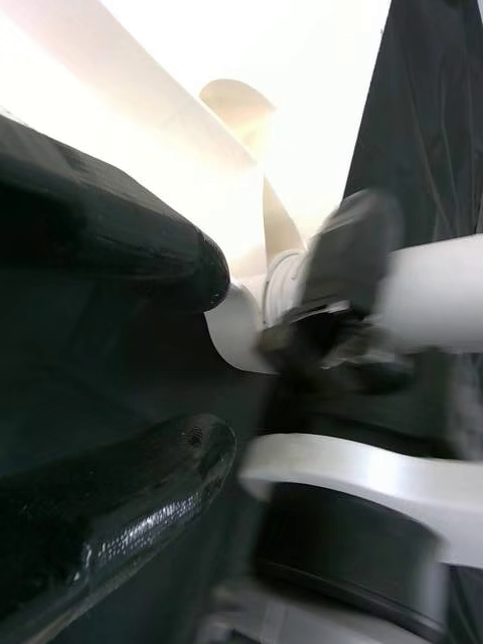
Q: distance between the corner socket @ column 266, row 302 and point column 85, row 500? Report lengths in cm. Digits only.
12.1
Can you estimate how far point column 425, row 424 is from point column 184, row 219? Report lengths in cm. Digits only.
7.7
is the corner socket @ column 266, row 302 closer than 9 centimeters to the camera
No.
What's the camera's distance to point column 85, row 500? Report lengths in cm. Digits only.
6.2
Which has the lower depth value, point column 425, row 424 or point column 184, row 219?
point column 184, row 219
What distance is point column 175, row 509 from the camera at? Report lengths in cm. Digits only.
6.7
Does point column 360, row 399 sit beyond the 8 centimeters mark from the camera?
Yes.
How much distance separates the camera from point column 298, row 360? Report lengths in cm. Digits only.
11.3
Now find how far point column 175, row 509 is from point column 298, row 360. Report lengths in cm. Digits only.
5.7
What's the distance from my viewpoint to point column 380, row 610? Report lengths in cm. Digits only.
8.6
